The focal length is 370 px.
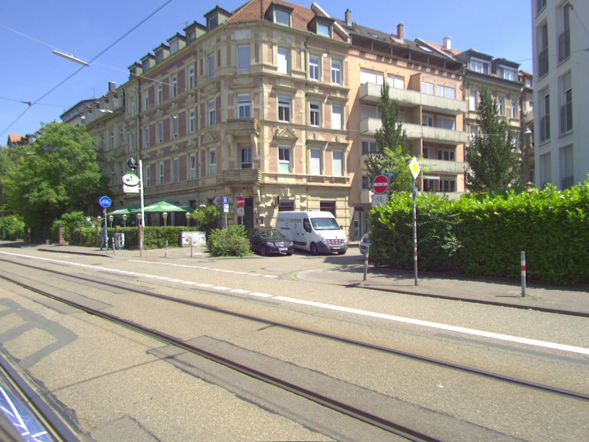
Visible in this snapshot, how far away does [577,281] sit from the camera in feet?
26.8

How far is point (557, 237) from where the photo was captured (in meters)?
8.48

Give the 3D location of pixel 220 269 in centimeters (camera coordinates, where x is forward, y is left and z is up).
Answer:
(1387, 279, -176)

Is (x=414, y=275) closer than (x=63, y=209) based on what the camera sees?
Yes

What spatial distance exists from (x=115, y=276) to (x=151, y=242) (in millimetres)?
12272

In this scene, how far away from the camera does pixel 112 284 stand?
10166 millimetres

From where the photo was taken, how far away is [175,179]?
3188cm

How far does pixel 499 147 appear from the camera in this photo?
29202 mm

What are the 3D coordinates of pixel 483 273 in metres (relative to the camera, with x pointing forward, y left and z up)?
(9.51, -4.92, -1.34)

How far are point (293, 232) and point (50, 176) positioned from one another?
1093 inches

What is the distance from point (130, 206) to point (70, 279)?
27784 mm

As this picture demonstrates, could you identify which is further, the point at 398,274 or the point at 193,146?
the point at 193,146

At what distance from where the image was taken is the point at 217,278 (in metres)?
11.0

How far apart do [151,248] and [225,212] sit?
5.28 m

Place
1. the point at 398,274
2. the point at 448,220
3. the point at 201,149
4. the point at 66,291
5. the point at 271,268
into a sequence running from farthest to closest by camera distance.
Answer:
1. the point at 201,149
2. the point at 271,268
3. the point at 398,274
4. the point at 448,220
5. the point at 66,291

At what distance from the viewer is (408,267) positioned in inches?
428

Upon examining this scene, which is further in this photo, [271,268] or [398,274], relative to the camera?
[271,268]

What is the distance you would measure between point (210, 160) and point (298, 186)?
7212 millimetres

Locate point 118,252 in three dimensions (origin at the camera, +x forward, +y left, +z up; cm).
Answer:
(2251, 1071, -189)

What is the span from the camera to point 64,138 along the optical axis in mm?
34108

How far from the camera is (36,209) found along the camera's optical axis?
3320 centimetres

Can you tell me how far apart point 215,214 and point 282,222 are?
5.14 meters

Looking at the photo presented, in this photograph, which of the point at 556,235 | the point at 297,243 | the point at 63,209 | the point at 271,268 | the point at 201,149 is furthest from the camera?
the point at 63,209
